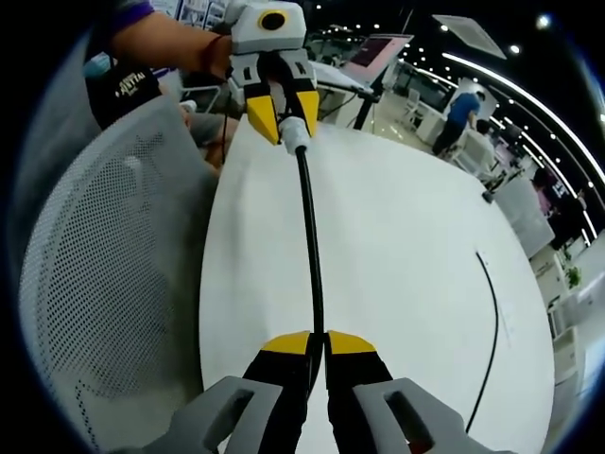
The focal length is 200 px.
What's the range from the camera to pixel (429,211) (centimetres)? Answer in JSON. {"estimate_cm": 41.2}
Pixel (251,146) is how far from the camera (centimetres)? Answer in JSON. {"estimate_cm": 38.1}
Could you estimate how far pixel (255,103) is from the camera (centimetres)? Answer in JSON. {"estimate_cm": 13.2}
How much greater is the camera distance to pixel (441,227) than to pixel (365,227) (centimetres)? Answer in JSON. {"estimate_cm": 7.0}
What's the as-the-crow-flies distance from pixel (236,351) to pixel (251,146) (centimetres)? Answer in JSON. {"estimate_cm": 37.7}
